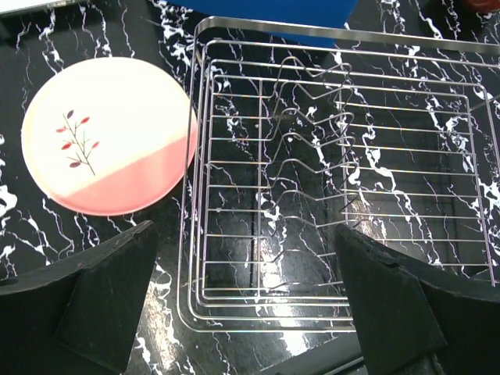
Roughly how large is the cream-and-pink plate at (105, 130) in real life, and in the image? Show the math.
Real span: about 19.5 cm
Edge pixels: (22, 131), (186, 140)
Span in the image = sqrt((186 - 22)^2 + (140 - 131)^2) = 164 px
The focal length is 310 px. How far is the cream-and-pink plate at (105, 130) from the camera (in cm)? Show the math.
Distance from the camera = focal length * real span / span in the image = 310 * 19.5 / 164 = 36.9 cm
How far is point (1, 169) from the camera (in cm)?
36.4
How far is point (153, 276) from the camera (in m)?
0.36
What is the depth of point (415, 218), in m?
0.41
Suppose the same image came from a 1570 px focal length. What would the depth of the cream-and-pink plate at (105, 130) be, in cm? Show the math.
Distance from the camera = focal length * real span / span in the image = 1570 * 19.5 / 164 = 186.7 cm
